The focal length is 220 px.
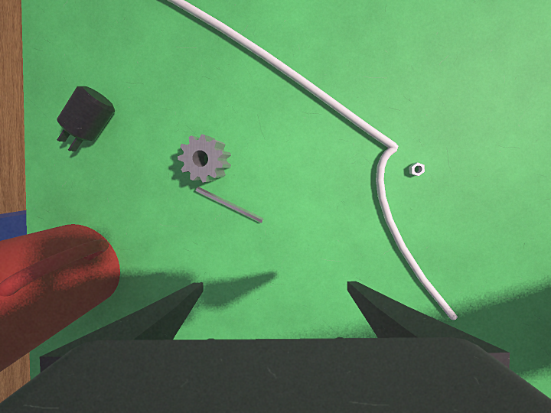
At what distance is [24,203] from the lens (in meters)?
1.300

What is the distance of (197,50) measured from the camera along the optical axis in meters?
0.191

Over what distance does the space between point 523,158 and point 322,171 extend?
0.520ft

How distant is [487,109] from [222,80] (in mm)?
216

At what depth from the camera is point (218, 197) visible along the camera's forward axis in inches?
8.14

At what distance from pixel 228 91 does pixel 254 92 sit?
23 millimetres

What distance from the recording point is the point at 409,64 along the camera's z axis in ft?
0.580

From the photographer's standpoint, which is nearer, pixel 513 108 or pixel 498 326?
pixel 513 108

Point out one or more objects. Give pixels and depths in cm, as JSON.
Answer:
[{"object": "mug", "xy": [53, 290], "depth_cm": 17.1}, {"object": "charger", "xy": [84, 116], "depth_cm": 18.5}, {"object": "nut", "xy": [420, 169], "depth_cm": 18.7}, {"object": "gear", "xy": [197, 158], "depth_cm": 19.3}]

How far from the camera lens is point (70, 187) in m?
0.224

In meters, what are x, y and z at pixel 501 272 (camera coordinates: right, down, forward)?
(0.198, 0.058, 0.197)

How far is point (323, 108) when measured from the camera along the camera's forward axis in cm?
18.9

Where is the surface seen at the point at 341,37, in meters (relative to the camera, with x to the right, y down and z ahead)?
(0.053, -0.135, 0.178)

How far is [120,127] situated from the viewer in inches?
8.21

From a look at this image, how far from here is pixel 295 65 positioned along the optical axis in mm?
185

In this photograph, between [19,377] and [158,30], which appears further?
[19,377]

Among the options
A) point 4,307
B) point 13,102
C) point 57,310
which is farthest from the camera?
point 13,102

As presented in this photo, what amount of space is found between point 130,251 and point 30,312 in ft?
0.268
